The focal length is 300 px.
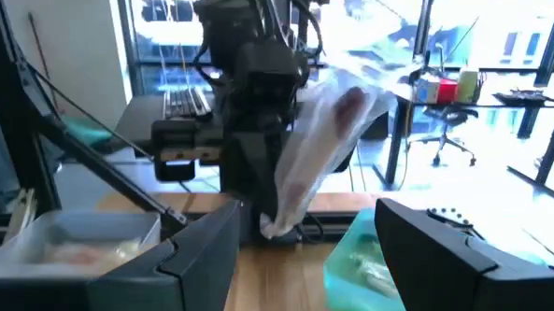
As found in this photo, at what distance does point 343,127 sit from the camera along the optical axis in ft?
0.634

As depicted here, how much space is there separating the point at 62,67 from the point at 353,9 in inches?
118.11

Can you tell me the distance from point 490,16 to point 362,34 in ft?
4.473

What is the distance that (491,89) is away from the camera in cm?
219.1

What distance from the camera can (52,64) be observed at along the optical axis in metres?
3.015

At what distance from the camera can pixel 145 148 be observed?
2.584 ft

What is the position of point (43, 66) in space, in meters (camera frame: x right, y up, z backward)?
(-2.293, 0.872, -3.013)

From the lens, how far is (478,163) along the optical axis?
116.46 inches

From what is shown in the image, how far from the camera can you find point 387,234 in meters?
0.094

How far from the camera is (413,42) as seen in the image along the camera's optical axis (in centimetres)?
325.5

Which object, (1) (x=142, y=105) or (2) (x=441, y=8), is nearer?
(1) (x=142, y=105)

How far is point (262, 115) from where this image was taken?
26.5 cm

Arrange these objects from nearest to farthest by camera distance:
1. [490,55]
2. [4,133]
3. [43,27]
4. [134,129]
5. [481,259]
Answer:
[481,259] < [4,133] < [134,129] < [43,27] < [490,55]

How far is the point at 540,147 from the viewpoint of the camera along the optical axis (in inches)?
128.54

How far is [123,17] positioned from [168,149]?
11.360 feet

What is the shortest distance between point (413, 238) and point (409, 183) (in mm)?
2740

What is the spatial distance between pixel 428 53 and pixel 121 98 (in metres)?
3.290

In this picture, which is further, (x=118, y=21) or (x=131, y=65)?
(x=131, y=65)

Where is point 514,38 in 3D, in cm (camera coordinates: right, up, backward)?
(258.4, 127.1, -320.2)

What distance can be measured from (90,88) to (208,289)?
365.3 centimetres

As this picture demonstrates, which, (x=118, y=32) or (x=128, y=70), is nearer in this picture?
(x=118, y=32)

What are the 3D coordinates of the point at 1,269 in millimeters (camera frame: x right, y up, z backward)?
(-351, -146, -392)

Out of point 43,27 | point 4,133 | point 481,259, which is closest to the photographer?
point 481,259
